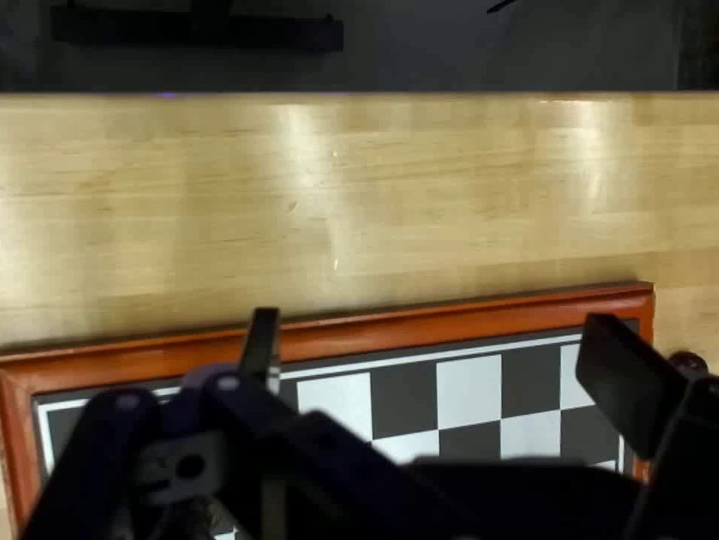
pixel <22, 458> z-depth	263 mm
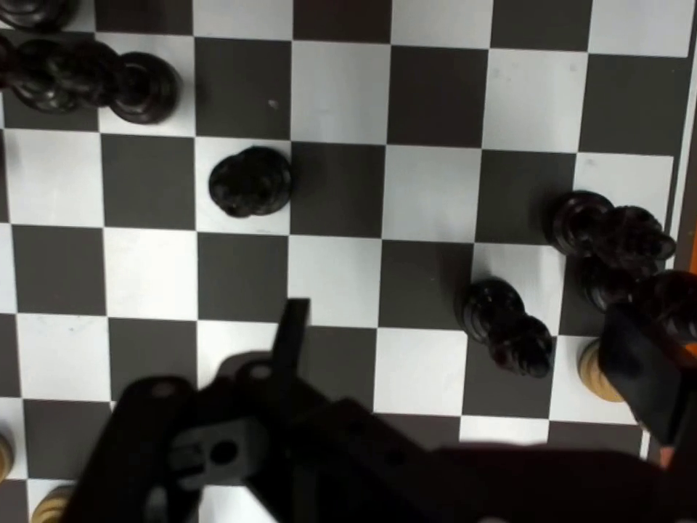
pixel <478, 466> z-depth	84 mm
